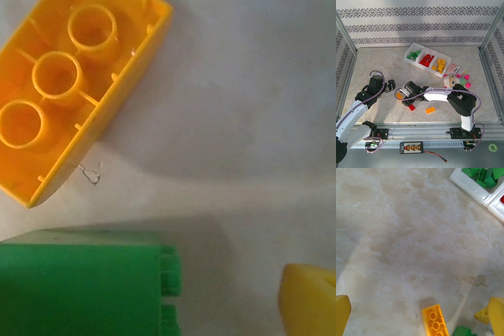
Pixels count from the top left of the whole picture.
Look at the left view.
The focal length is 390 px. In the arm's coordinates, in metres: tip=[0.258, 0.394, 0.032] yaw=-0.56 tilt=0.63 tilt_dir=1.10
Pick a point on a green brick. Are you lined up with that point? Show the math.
Green brick: pixel (78, 301)
Where the gripper would land if lowered straight down: (134, 284)
Gap right in the image ≈ -0.011 m
Gap up in the image ≈ -0.001 m
Image right, in the arm's axes = (cos(yaw), sin(yaw)) = (cos(-0.56), sin(-0.56)) = (0.847, -0.531)
Image up, in the arm's axes = (-sin(yaw), cos(yaw)) = (0.531, 0.847)
Move = gap right × image right + gap up × image up = -0.011 × (0.847, -0.531) + (-0.001) × (0.531, 0.847) = (-0.010, 0.005) m
Goal = tip + move = (0.258, 0.394) + (-0.010, 0.005) = (0.248, 0.399) m
Distance to move = √((-0.010)² + 0.005²) = 0.011 m
Lined up (within 0.02 m)? 0.011 < 0.02, so yes
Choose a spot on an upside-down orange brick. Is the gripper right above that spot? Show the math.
Upside-down orange brick: pixel (54, 76)
Where the gripper would land if lowered straight down: (134, 284)
Gap right in the image ≈ -0.020 m
Gap up in the image ≈ 0.053 m
Image right, in the arm's axes = (cos(yaw), sin(yaw)) = (cos(-0.56), sin(-0.56)) = (0.847, -0.531)
Image up, in the arm's axes = (-sin(yaw), cos(yaw)) = (0.531, 0.847)
Move = gap right × image right + gap up × image up = -0.020 × (0.847, -0.531) + 0.053 × (0.531, 0.847) = (0.011, 0.056) m
Goal = tip + move = (0.258, 0.394) + (0.011, 0.056) = (0.269, 0.450) m
Distance to move = √(0.011² + 0.056²) = 0.057 m
Lined up (within 0.02 m)? 0.057 ≥ 0.02, so no
